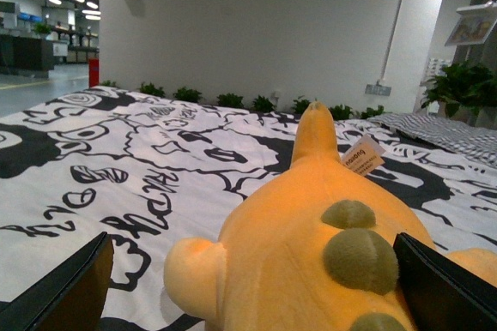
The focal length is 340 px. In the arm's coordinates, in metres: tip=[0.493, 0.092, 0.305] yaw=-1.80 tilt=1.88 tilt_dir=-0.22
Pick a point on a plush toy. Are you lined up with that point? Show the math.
Plush toy: at (291, 278)
Where the gripper would land if it went straight down: (242, 330)
Error right in the picture ≈ 0.015 m
Error up in the picture ≈ 0.007 m
Picture right, in the arm's axes = (cos(yaw), sin(yaw)) = (cos(-1.80), sin(-1.80)) = (-0.227, -0.974)
Picture up, in the arm's axes = (-sin(yaw), cos(yaw)) = (0.974, -0.227)
Move = error right · picture right + error up · picture up = 0.015 · (-0.227, -0.974) + 0.007 · (0.974, -0.227) = (0.003, -0.016) m
Goal = tip + move = (0.493, 0.092) + (0.003, -0.016) = (0.496, 0.076) m
Length of the move = √(0.003² + (-0.016)²) = 0.016 m
Lined up (within 0.02 m)? 0.016 < 0.02, so yes
